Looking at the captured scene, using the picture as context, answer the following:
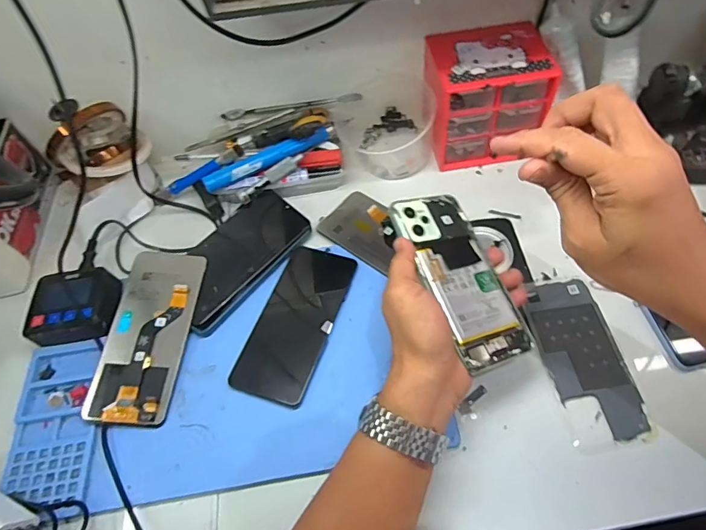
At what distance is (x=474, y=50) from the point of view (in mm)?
474

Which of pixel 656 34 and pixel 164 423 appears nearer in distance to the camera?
pixel 164 423

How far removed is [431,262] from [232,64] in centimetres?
31.8

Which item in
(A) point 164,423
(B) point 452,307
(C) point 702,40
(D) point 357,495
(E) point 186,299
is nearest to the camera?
(D) point 357,495

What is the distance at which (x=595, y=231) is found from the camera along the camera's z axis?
0.252m

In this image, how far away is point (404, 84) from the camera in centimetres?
54.7

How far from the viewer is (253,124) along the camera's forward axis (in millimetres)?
551

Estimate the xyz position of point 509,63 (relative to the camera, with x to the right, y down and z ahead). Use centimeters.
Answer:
(16.5, -21.2, 45.6)

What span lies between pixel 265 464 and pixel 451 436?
15.6cm

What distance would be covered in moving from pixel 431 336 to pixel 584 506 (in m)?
0.190

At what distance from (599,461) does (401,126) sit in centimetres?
42.2

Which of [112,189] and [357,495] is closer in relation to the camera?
[357,495]

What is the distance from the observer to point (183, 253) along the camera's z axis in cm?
48.2

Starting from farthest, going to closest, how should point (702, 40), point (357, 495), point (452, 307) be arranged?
point (702, 40)
point (452, 307)
point (357, 495)

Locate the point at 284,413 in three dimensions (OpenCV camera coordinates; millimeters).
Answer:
(-59, 129, 404)

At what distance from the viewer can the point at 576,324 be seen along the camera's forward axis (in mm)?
424

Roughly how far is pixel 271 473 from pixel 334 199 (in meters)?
0.292

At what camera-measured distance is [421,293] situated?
328 millimetres

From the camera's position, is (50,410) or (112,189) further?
(112,189)

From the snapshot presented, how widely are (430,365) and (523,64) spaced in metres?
0.334

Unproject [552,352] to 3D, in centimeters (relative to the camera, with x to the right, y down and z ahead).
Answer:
(18.7, 8.1, 41.2)

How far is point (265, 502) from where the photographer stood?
0.389 m

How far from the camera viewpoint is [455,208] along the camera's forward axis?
1.393ft
